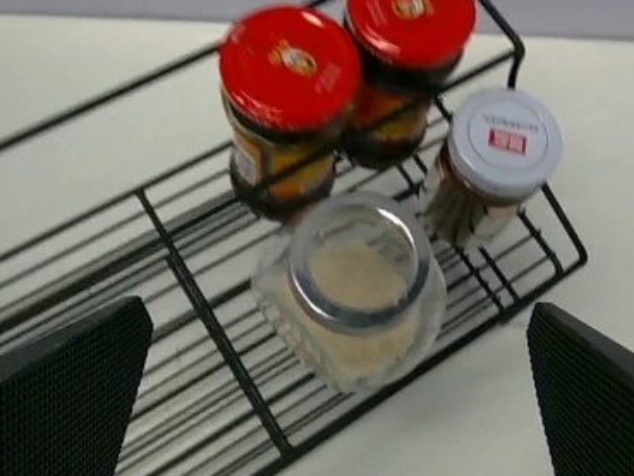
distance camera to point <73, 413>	0.116 m
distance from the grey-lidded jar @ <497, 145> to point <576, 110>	0.333 m
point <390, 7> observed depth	0.327 m
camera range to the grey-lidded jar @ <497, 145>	0.351 m
